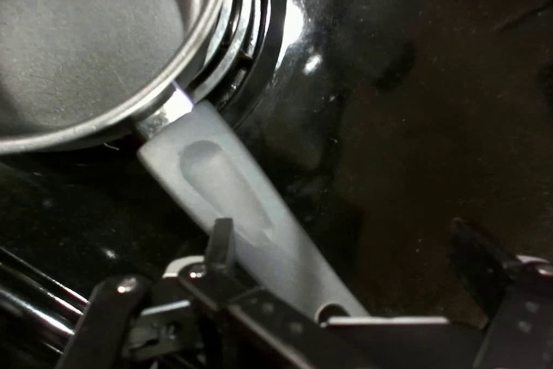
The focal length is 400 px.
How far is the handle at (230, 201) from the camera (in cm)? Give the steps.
True size: about 10.6 cm
Opposite edges: (170, 124), (317, 313)
Apparent size = sqrt((317 - 170)^2 + (313 - 124)^2) = 239 px
Distance = focal length * true size / apparent size = 400 * 10.6 / 239 = 17.7 cm
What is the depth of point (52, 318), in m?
0.236
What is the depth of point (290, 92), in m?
0.269
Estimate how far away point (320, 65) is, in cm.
27.1
